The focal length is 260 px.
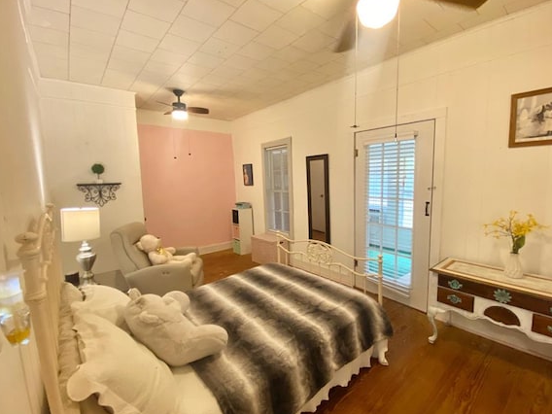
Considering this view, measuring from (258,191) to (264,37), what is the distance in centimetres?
289

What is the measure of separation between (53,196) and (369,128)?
373 cm

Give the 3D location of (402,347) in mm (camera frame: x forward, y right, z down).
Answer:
(2151, 1066, 1172)

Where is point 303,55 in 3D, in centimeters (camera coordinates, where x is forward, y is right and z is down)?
(260, 28, -149)

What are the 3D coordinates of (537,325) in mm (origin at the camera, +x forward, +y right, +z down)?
(1663, 1746, 785)

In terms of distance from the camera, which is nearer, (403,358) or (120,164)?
(403,358)

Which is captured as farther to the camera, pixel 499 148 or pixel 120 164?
pixel 120 164

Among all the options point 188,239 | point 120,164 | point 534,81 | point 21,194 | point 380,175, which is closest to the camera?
point 21,194

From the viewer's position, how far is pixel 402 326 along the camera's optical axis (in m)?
2.44

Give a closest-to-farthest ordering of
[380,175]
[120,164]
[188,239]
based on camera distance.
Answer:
[380,175], [120,164], [188,239]

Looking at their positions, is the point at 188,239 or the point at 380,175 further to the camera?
the point at 188,239

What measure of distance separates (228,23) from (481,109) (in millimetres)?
2169

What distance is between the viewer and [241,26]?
2.08 meters

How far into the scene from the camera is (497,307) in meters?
1.89

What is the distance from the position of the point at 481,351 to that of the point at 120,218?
415 cm

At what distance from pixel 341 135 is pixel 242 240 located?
8.89 feet

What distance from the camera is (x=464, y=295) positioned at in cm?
198

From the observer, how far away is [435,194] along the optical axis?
2.45 meters

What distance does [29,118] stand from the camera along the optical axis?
5.70 feet

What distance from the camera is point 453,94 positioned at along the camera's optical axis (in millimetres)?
2297

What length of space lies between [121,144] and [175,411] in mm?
3375

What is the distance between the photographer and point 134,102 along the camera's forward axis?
363 cm

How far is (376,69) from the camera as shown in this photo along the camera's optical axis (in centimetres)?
284
